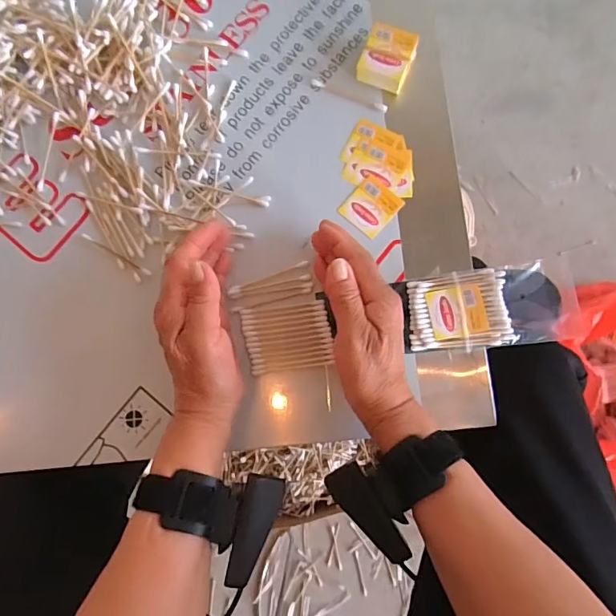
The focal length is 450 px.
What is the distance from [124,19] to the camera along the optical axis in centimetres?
40.2

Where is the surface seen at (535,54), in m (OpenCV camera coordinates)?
(0.439, -0.491, 0.876)

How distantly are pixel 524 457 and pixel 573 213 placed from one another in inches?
26.20

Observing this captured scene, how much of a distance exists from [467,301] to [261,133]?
23.2cm

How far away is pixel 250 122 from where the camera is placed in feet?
1.335

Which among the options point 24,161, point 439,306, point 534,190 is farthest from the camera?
point 534,190

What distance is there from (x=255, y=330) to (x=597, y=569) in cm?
29.5

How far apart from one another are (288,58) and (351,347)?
0.283 metres

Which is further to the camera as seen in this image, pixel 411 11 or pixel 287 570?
pixel 287 570

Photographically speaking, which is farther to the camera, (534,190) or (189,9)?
(534,190)

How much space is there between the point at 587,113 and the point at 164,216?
0.864 m

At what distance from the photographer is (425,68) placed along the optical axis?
40.1 cm

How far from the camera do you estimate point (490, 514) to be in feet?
0.877

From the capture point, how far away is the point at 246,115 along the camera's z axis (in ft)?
1.339

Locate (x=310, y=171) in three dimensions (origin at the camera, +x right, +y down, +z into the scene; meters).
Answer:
(0.002, -0.120, 0.398)

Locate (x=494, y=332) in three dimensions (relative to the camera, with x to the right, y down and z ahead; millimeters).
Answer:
(150, 20, 364)

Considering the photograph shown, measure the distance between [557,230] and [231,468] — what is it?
0.725 metres

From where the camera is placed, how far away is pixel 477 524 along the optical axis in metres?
0.263

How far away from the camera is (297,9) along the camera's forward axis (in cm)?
42.1

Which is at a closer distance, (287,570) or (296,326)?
(296,326)

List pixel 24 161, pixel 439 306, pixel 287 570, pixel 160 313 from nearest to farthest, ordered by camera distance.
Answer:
pixel 160 313 < pixel 439 306 < pixel 24 161 < pixel 287 570

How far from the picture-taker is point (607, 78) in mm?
887

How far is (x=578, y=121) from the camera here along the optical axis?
864 mm
